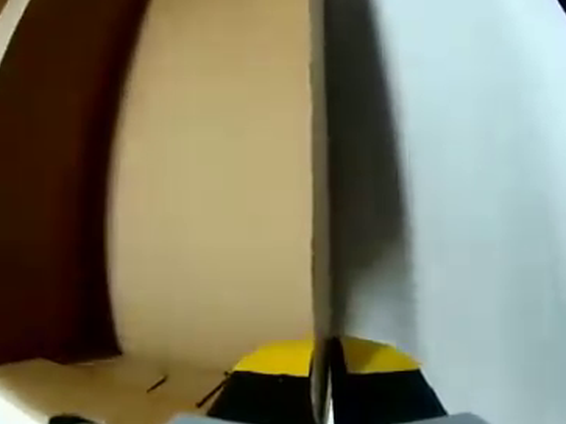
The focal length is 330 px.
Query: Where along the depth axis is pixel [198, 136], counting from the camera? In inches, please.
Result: 6.7 inches
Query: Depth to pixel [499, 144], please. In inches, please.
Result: 5.6 inches
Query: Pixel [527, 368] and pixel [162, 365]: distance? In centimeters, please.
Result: 19.3 centimeters
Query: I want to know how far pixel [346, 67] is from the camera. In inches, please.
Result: 6.5 inches
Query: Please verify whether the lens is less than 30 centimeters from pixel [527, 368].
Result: yes
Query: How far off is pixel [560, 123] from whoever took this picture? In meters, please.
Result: 0.135 meters
